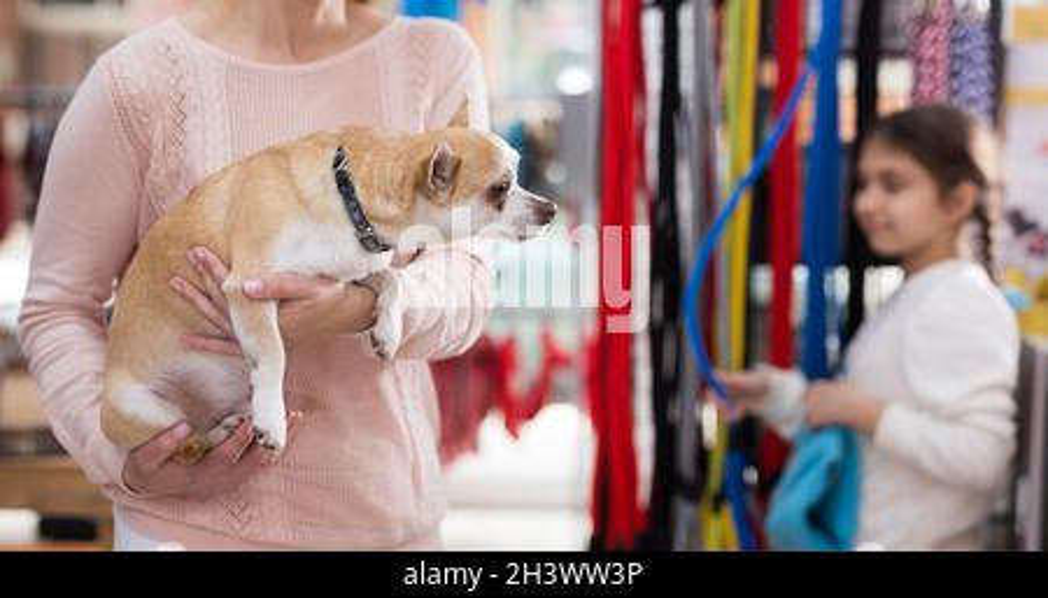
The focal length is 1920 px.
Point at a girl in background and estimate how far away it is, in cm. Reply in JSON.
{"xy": [921, 343], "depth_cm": 241.5}
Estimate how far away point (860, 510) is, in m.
2.469
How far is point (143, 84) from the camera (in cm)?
188.9
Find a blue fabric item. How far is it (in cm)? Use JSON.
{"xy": [818, 494], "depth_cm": 249.8}
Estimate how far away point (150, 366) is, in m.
1.877
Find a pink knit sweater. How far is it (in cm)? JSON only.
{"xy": [334, 385], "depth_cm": 196.0}
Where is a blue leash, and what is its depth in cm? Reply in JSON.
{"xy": [723, 224], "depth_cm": 256.0}
